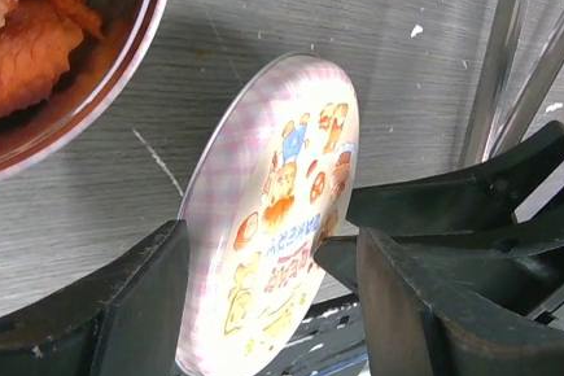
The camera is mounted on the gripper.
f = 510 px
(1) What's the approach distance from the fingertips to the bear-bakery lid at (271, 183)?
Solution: Around 2.3 centimeters to go.
